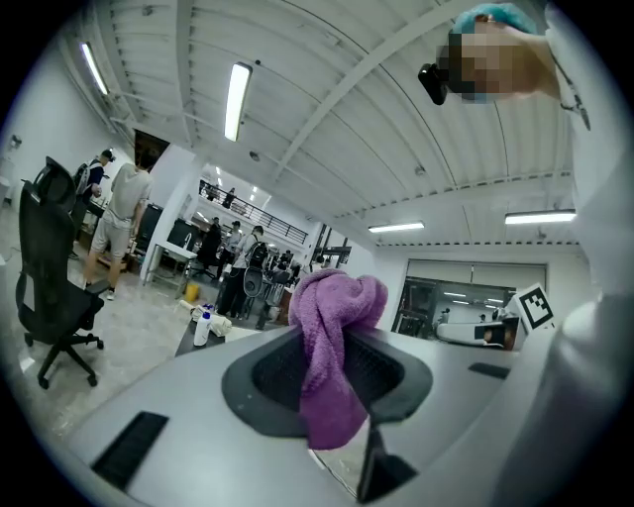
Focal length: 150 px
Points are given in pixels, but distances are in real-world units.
Operator: What's the as-the-crow-flies distance from the point at column 223, row 305 to the point at column 424, row 335? Use a full sentence.
Robot: A string stretched from the point at column 223, row 305 to the point at column 424, row 335 would measure 4.55 metres.
Operator: If I'm looking through this camera, how far away is the point at column 423, row 297? Use a full sentence.
Robot: From the lens, the point at column 423, row 297 is about 3.42 metres away.
Operator: Depth of the point at column 223, row 305 from the viewer? Use a full sentence.
Robot: Relative to the camera, the point at column 223, row 305 sits at a depth of 2.21 metres.
Operator: Figure out whether the point at column 424, row 335 or the point at column 386, row 127 is nearer the camera. Use a full sentence.
Robot: Checking the point at column 386, row 127 against the point at column 424, row 335, the one with less depth is the point at column 386, row 127.
Operator: hey which is further back, the point at column 245, row 166 or the point at column 436, row 298
Use a full sentence.
Robot: Checking the point at column 245, row 166 against the point at column 436, row 298, the farther from the camera turns out to be the point at column 436, row 298.
